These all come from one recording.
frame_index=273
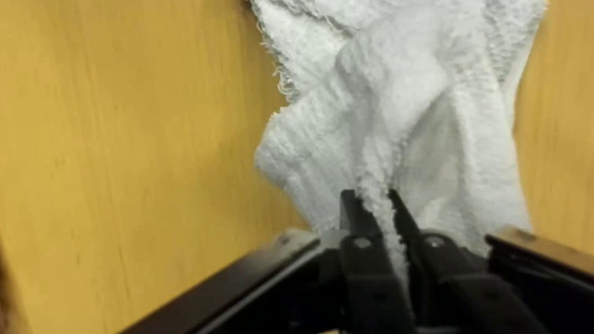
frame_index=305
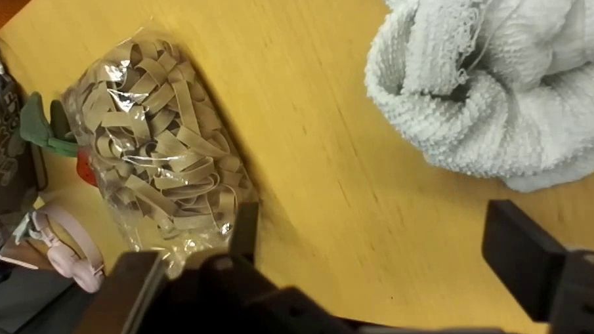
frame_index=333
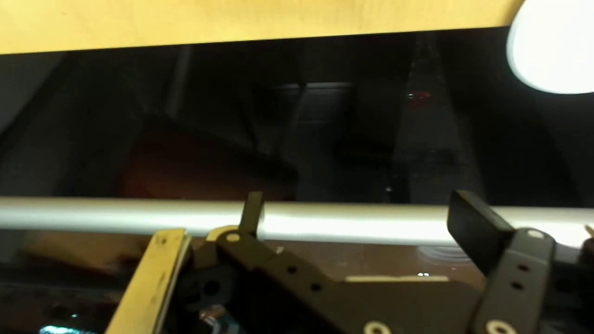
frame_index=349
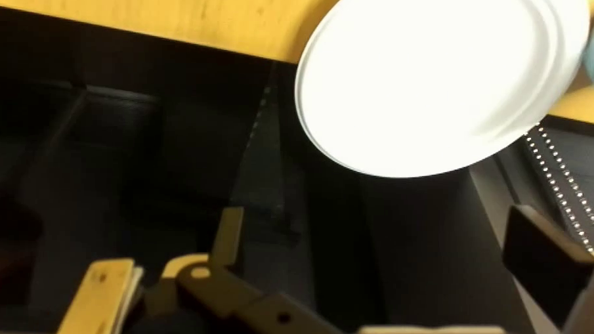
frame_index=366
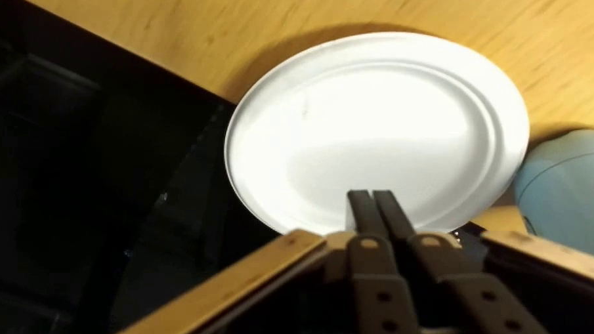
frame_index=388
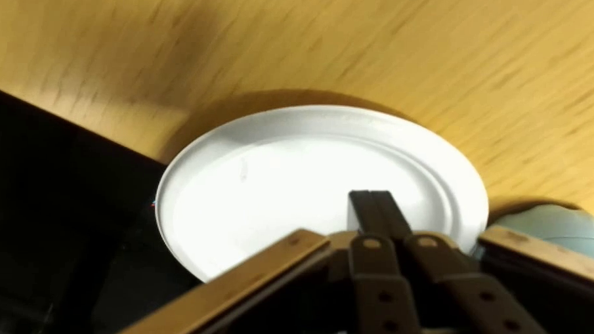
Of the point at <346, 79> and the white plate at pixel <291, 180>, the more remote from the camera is the white plate at pixel <291, 180>.
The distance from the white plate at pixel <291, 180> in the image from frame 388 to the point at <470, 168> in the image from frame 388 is 0.083 metres.
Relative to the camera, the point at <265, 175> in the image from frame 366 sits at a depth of 0.295 metres.
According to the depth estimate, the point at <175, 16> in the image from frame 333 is 0.334 metres from the camera.
